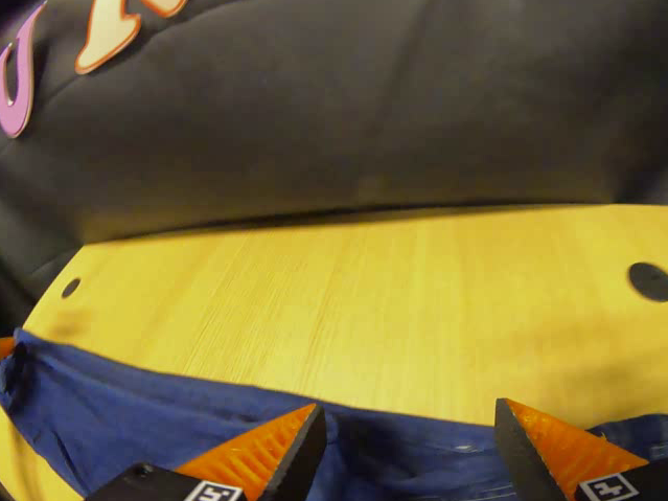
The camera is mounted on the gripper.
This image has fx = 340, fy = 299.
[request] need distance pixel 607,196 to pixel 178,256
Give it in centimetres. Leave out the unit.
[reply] 58.4
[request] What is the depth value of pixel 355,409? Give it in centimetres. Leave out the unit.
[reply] 20.4
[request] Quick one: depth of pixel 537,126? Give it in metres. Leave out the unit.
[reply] 0.296
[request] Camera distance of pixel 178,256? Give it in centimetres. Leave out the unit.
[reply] 44.3
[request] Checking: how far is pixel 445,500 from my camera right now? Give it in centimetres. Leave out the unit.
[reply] 13.4
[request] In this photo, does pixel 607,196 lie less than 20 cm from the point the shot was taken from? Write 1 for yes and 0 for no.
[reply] 0
